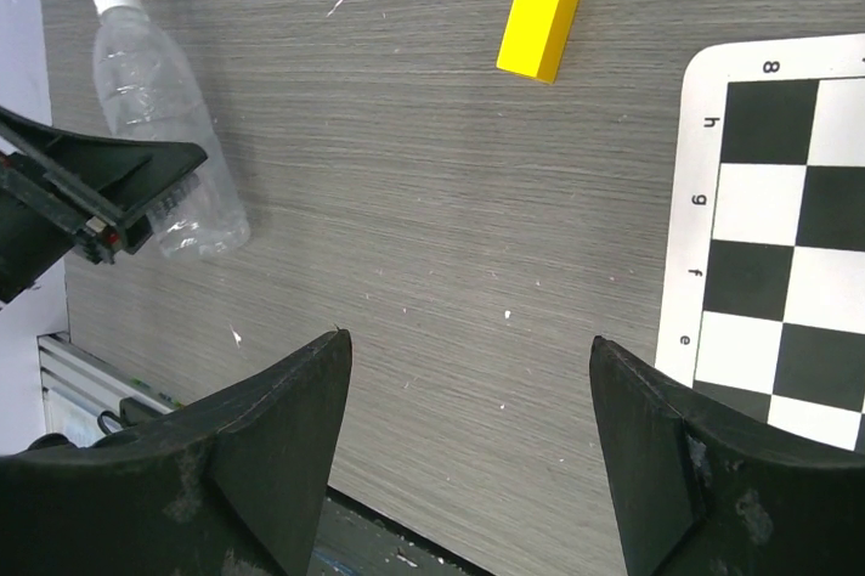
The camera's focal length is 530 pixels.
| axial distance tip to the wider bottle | 27cm. |
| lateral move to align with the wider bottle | 24cm left. |
